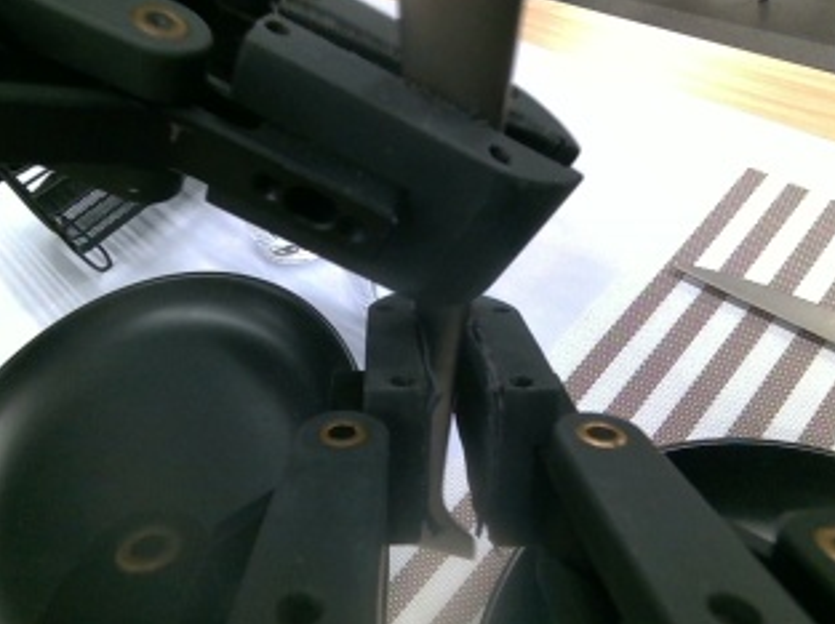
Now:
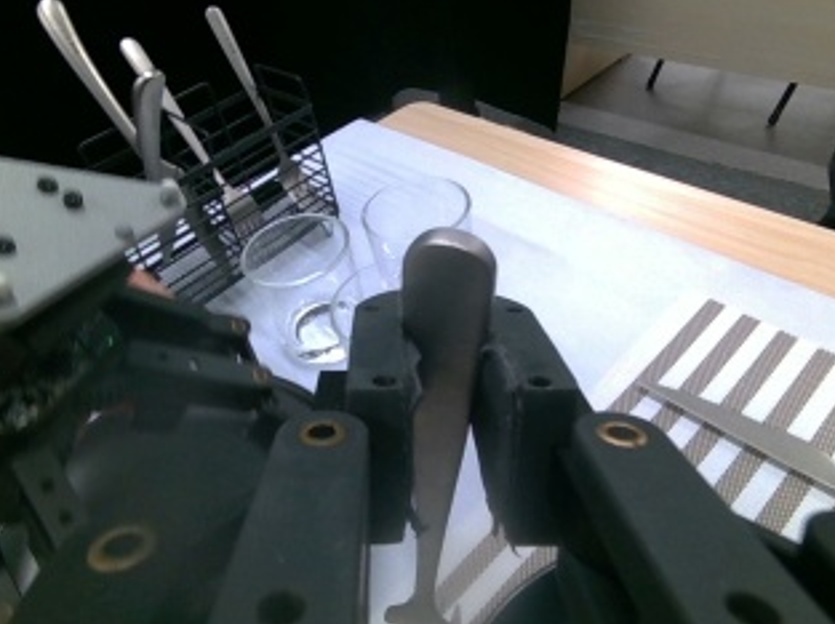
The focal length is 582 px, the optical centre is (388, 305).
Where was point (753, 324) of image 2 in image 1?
[801, 193]
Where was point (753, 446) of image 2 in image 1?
[809, 330]
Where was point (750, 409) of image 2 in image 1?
[803, 288]
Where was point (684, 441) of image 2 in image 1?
[728, 329]
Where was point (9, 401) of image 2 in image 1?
moved
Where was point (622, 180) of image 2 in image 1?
[636, 39]
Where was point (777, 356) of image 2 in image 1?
[831, 228]
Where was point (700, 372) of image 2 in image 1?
[743, 250]
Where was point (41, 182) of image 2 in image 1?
moved
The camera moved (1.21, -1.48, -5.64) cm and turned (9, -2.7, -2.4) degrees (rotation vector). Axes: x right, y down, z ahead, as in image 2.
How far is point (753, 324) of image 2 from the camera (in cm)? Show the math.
Match in image 1: (801, 193)
Lens distortion: small
Corrected for the turn = (801, 193) rotated by (-9, 2.7, 2.4) degrees = (839, 302)
Parallax in x = 839 − 753 = 86 px
Pixels from centre = 839 − 388 = 451 px
Depth = (focal length × move right − pixels from centre × move ahead) ÷ parallax = (582 × 1.21 − 451 × (-5.64)) ÷ 86 = (704.22 − (-2543.64)) ÷ 86 = 3247.86 ÷ 86 = 37.8 cm
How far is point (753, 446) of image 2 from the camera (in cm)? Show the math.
Match in image 1: (809, 330)
Lens distortion: small
Corrected for the turn = (809, 330) rotated by (-9, 2.7, 2.4) degrees = (859, 445)
Parallax in x = 859 − 753 = 106 px
Pixels from centre = 859 − 388 = 471 px
Depth = (focal length × move right − pixels from centre × move ahead) ÷ parallax = (582 × 1.21 − 471 × (-5.64)) ÷ 106 = (704.22 − (-2656.44)) ÷ 106 = 3360.66 ÷ 106 = 31.7 cm
